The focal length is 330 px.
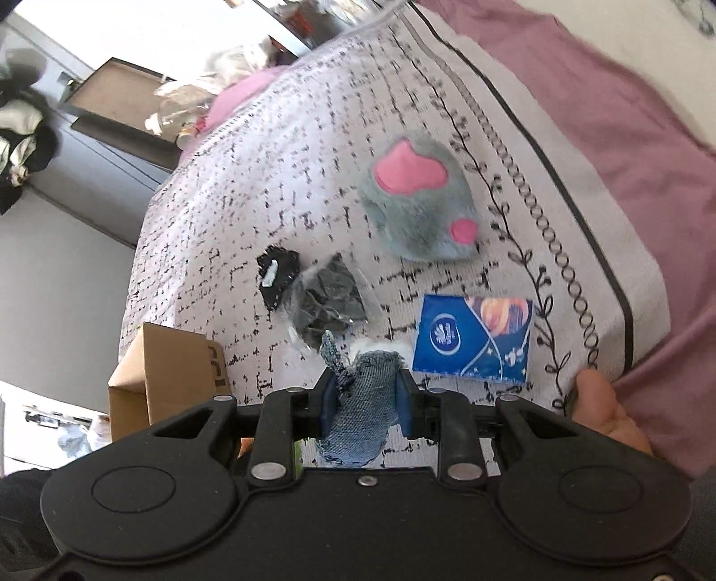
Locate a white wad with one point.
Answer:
[380,346]

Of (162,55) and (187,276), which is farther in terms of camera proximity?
(162,55)

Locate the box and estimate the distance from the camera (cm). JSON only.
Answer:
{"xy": [172, 371], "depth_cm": 26.1}

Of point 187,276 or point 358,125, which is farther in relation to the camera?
point 187,276

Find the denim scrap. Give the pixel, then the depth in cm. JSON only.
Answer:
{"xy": [364, 411], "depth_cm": 12.6}

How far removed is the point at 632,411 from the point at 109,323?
5.829 ft

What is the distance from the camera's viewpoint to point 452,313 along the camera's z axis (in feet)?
0.656

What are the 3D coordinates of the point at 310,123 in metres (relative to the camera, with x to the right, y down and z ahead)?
(-0.074, -0.223, 0.390)

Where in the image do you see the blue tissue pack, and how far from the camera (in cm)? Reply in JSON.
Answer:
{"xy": [474, 344], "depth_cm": 18.7}

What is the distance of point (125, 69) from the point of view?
0.707 meters

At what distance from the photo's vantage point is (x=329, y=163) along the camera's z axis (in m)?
0.339

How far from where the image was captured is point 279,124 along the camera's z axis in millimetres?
455

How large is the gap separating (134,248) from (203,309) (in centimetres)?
156.2

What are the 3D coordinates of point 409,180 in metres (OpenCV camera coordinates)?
(0.026, -0.072, 0.200)

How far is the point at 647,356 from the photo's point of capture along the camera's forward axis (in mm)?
150

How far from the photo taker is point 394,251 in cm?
24.5

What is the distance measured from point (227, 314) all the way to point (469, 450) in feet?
1.100

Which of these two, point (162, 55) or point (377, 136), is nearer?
point (377, 136)

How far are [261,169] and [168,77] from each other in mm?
912

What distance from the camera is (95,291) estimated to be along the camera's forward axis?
1220mm

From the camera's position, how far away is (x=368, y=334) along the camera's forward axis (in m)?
0.250
